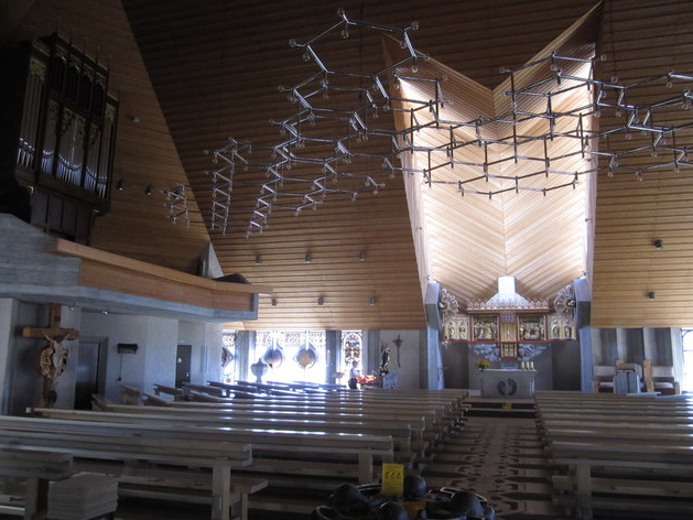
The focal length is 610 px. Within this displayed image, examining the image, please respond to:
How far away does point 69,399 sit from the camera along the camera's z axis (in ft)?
33.4

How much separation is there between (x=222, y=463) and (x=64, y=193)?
6917 millimetres

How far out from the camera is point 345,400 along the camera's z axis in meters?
7.45

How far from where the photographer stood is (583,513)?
155 inches

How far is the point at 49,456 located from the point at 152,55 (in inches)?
339

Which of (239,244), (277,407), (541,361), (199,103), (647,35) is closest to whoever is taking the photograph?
(277,407)

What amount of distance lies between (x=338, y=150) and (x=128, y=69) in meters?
5.86

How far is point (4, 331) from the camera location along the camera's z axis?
8983 mm

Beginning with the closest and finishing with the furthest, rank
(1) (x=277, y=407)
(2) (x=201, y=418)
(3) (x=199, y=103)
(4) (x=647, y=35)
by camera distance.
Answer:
(2) (x=201, y=418) < (1) (x=277, y=407) < (4) (x=647, y=35) < (3) (x=199, y=103)

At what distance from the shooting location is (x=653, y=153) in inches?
273

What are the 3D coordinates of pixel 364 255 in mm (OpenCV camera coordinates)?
(371, -104, 12874)

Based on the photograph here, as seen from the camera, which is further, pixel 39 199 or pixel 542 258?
pixel 542 258

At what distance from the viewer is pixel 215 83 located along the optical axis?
34.9ft

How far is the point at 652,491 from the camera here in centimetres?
413

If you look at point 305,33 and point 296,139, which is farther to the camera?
point 305,33

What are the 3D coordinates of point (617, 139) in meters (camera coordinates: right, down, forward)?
(4.22, -1.88, 9.54)

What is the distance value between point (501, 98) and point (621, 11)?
7.66 ft

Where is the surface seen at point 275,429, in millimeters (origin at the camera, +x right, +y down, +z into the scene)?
(-563, 1351, 4900)

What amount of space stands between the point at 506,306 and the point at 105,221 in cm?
939

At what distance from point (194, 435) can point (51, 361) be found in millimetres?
6190

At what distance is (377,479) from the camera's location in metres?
4.58

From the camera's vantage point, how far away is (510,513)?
4.40 metres

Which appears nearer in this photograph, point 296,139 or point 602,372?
point 296,139
